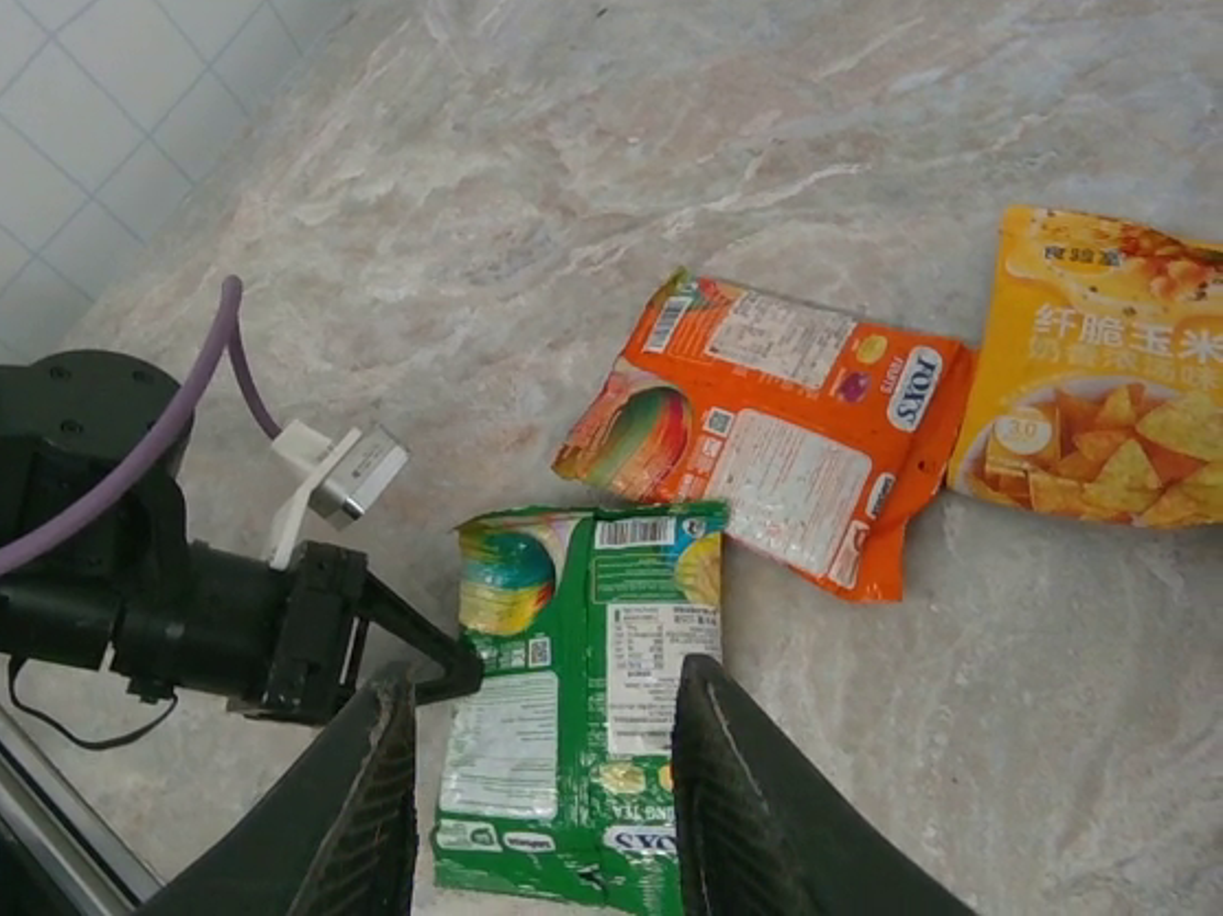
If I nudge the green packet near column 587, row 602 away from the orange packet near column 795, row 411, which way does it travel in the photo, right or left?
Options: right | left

left

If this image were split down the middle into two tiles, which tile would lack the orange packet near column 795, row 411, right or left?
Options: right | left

left

